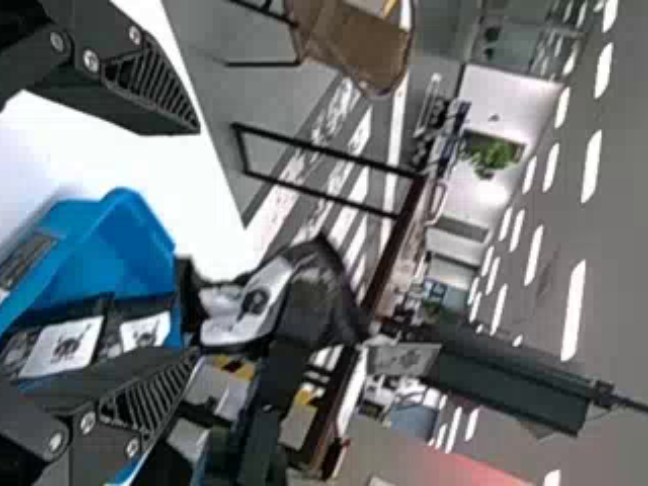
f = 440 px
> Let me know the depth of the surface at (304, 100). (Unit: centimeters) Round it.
Close to 280cm.
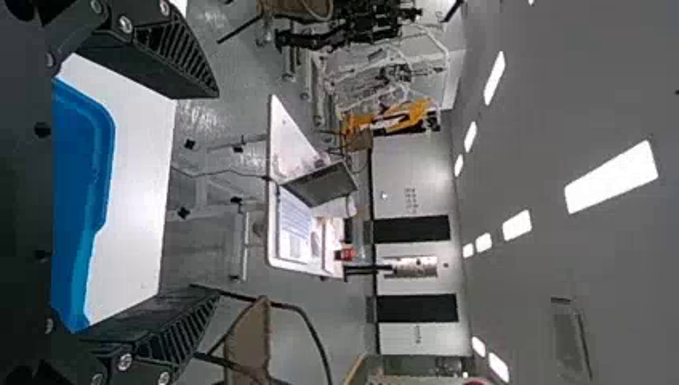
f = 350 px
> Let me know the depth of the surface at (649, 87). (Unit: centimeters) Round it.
Close to 231cm.
